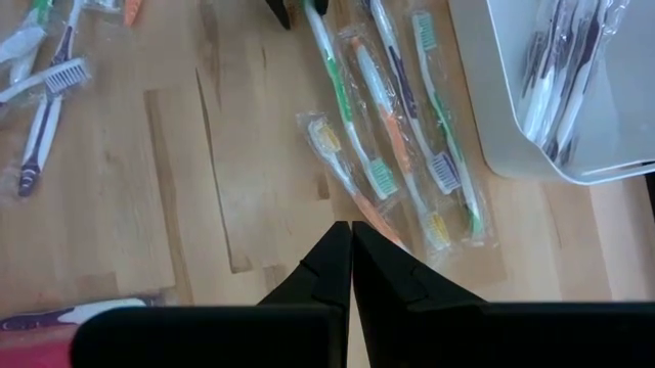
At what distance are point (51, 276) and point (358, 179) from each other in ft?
0.805

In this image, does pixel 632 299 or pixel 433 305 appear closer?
pixel 433 305

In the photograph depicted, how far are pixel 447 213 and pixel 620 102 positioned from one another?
176 mm

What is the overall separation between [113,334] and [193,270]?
0.790 ft

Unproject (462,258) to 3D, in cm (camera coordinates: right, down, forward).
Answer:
(11.1, 6.3, 26.9)

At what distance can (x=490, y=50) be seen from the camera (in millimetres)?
232

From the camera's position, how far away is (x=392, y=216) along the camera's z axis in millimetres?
267

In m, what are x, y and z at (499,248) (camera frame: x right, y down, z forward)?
(0.143, 0.056, 0.272)

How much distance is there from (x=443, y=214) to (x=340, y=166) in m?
0.091

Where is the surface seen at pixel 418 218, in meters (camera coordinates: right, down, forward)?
(0.074, 0.030, 0.266)

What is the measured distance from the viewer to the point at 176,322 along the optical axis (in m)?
0.035

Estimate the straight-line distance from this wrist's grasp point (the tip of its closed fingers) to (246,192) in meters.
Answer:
0.170

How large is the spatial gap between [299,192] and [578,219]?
0.236 meters

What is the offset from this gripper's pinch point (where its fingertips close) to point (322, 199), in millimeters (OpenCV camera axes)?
(-13, -3, 157)

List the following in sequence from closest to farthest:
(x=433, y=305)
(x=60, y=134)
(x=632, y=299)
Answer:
1. (x=433, y=305)
2. (x=60, y=134)
3. (x=632, y=299)

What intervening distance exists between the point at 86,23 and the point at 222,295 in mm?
237

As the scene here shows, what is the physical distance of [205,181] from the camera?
0.856 feet

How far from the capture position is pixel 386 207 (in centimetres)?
26.7

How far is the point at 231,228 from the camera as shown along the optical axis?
10.26 inches

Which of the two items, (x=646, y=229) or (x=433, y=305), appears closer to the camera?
(x=433, y=305)

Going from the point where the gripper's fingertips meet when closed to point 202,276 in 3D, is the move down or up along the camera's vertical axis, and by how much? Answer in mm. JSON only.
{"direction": "down", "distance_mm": 56}

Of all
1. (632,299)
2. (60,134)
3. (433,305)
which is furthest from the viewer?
(632,299)

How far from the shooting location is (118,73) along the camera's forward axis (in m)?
0.260

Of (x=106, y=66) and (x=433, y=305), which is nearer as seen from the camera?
(x=433, y=305)

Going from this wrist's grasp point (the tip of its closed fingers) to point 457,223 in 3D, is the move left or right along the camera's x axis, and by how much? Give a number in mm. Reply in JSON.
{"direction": "right", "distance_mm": 95}

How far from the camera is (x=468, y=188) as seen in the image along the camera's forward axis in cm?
26.5

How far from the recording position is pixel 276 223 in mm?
263
